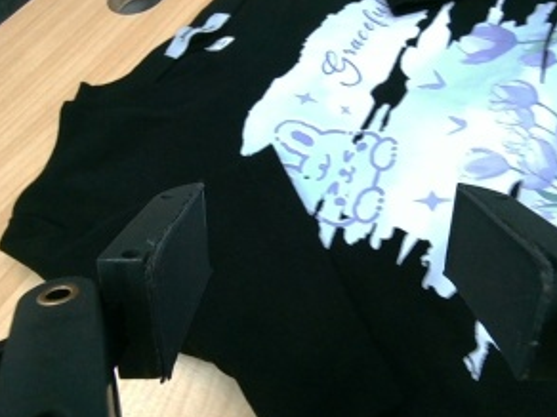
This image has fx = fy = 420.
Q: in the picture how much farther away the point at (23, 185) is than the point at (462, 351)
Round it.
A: 3 inches
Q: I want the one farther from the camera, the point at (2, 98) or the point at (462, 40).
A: the point at (2, 98)
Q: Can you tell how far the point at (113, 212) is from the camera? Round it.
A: 9 inches
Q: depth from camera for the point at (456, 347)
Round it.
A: 7 inches
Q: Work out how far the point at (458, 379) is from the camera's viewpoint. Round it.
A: 7 inches
